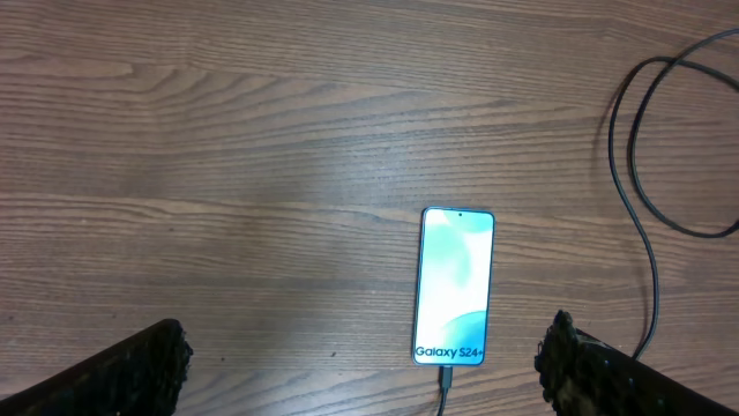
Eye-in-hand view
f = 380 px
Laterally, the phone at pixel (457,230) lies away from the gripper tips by 3.5 in right.
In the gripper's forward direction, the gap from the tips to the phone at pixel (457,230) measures 10.2 in.
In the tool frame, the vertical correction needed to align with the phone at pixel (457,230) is 4.5 in down.
